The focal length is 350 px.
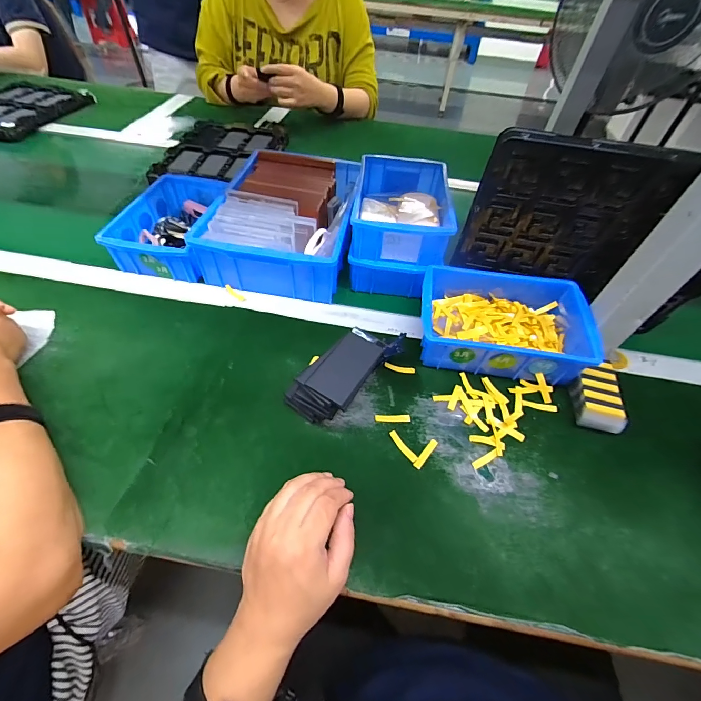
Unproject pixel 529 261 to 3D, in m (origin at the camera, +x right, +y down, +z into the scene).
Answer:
(0.225, -0.112, 0.441)

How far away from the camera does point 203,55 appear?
949 millimetres

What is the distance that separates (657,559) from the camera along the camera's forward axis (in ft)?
1.053

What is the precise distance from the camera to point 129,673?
78.4 centimetres

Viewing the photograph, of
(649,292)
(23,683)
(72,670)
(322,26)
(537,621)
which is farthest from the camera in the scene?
(322,26)

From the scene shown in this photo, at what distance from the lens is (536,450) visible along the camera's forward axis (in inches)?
14.90

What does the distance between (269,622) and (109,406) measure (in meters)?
0.283

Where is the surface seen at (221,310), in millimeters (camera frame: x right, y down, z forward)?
(-177, -55, 482)

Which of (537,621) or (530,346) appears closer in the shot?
(537,621)

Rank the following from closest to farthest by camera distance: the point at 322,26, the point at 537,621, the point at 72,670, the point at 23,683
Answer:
the point at 537,621, the point at 23,683, the point at 72,670, the point at 322,26

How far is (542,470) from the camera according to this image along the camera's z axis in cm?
36.6

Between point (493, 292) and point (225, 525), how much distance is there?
426 mm

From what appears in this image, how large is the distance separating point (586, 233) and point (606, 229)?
0.018 meters

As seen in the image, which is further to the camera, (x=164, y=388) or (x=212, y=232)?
(x=212, y=232)

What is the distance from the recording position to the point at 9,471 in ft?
0.928

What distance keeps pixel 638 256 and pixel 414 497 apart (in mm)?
334

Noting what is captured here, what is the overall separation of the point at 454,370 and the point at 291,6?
995 millimetres

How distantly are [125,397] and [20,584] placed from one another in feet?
0.622

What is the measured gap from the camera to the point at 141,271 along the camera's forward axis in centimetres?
51.8

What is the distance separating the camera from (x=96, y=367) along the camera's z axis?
41.7 centimetres

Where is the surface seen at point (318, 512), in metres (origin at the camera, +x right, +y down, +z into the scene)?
(-0.024, 0.125, 0.270)

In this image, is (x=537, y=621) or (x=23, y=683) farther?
(x=23, y=683)

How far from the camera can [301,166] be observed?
0.604 m
